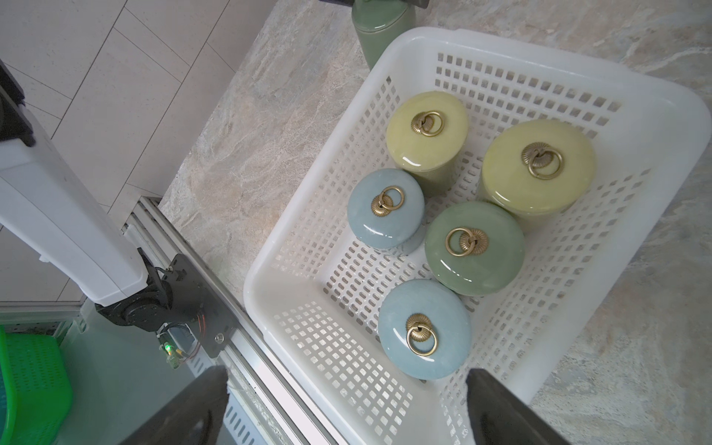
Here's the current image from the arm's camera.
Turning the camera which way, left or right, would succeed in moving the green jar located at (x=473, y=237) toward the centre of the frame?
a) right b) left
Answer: a
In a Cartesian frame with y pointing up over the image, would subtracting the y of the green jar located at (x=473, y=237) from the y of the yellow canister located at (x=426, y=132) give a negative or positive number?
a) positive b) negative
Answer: a
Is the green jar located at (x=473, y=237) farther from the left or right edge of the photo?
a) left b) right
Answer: a
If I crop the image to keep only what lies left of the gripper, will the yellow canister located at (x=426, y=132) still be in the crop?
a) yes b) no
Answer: b
